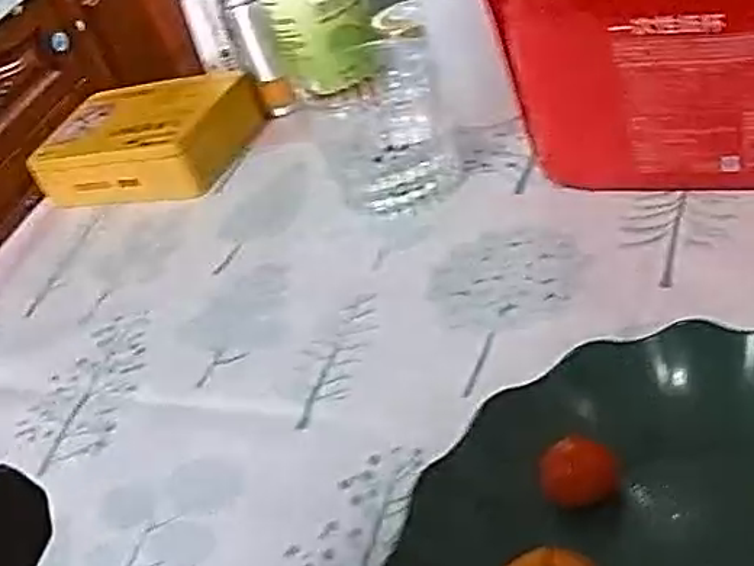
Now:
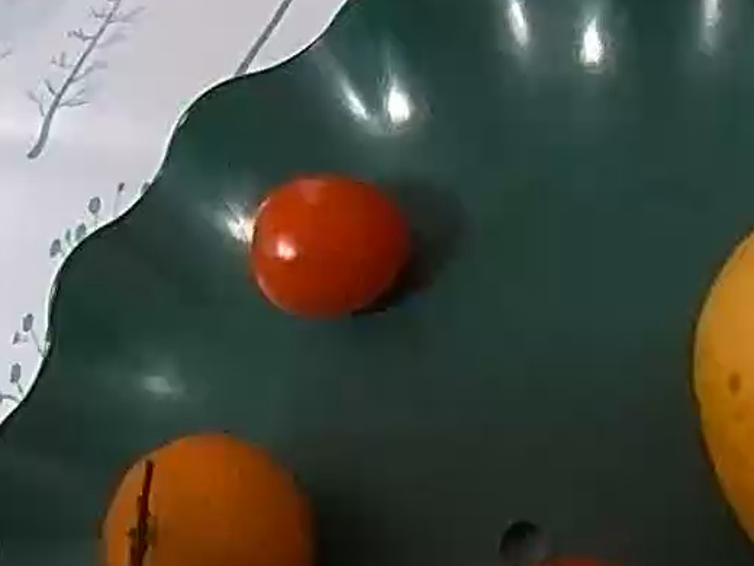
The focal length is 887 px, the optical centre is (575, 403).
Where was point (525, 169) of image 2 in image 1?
[667, 436]
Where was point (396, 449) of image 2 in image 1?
[628, 560]
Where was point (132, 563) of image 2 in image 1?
out of view
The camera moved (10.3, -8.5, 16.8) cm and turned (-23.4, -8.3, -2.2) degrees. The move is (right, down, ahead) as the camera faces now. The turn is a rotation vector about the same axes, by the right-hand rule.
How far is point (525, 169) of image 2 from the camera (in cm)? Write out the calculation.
Match in image 1: (667, 436)
Lens distortion: small
Without the rotation = (667, 436) rotated by (23.4, 8.3, 2.2) degrees = (819, 59)
Shift in x = 819 - 525 = 294 px
Pixels from centre = 819 - 575 = 244 px
Depth = (focal length × move right - pixels from centre × move ahead) / shift = (887 × 10.3 - 244 × 16.8) / 294 = (9136.1 - 4099.2) / 294 = 5036.9 / 294 = 17.1 cm
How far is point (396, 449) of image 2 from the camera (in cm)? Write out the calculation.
Match in image 1: (628, 560)
Lens distortion: small
Without the rotation = (628, 560) rotated by (23.4, 8.3, 2.2) degrees = (763, 196)
Shift in x = 763 - 396 = 367 px
Pixels from centre = 763 - 575 = 188 px
Depth = (focal length × move right - pixels from centre × move ahead) / shift = (887 × 10.3 - 188 × 16.8) / 367 = (9136.1 - 3158.4) / 367 = 5977.7 / 367 = 16.3 cm
